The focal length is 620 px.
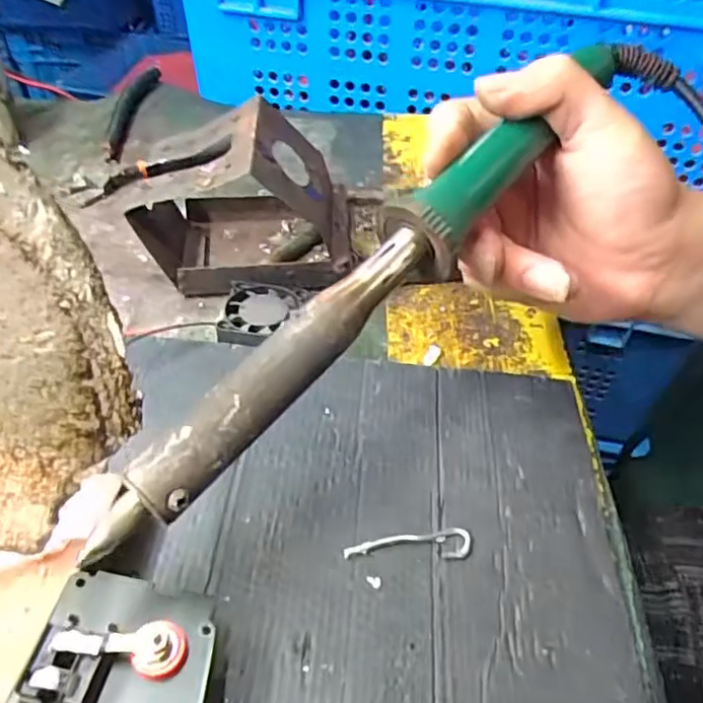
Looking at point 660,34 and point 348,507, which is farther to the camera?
point 660,34

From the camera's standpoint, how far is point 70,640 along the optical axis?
178mm

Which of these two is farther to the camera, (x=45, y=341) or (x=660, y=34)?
(x=660, y=34)

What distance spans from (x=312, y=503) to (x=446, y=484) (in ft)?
0.181

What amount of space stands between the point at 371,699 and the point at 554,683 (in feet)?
0.196

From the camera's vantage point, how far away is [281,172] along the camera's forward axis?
302 millimetres

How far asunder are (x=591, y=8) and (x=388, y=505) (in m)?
0.433

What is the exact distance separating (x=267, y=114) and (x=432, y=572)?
0.756 feet

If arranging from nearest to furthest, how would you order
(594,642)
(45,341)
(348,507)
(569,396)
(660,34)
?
1. (45,341)
2. (594,642)
3. (348,507)
4. (569,396)
5. (660,34)

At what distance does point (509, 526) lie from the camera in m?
0.241

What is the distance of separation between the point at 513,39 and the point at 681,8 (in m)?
0.123

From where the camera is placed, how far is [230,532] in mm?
237

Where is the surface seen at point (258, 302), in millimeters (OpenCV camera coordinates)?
(-48, -25, 323)

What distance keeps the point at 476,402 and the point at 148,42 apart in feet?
6.086

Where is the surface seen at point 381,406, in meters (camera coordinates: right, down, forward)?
(0.014, 0.025, 0.284)

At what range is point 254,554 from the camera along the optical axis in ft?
0.757

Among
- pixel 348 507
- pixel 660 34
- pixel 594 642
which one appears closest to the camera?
pixel 594 642

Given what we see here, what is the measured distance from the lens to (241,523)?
0.784 feet

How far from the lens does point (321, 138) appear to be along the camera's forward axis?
476 mm

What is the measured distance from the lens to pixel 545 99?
8.81 inches

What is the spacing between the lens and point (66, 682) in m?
0.171

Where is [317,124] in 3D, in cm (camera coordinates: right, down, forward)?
(-2.7, -17.8, 49.0)

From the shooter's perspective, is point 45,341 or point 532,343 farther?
point 532,343
